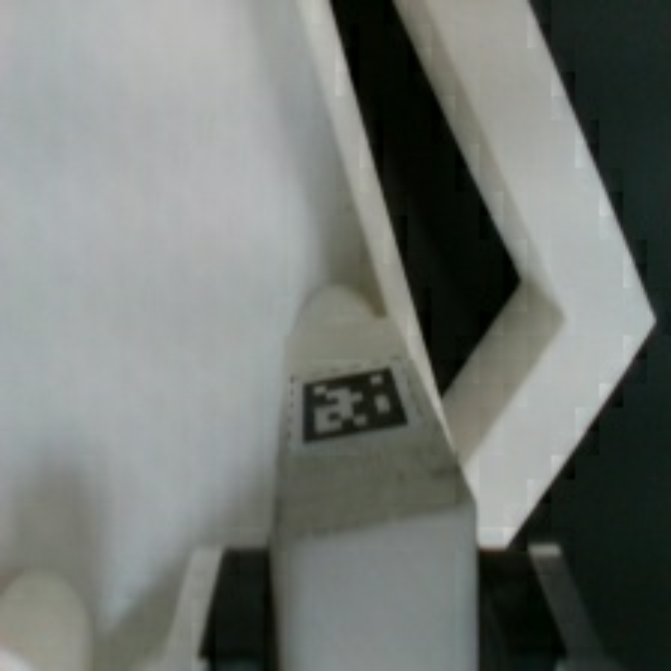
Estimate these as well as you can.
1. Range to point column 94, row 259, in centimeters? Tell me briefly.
Looking through the camera, point column 94, row 259 is about 14.8 cm away.
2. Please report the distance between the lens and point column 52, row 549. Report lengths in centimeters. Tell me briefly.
The camera is separated from point column 52, row 549 by 16.0 cm.
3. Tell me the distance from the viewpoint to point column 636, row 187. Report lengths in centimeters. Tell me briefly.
The range from the camera to point column 636, row 187 is 16.1 cm.
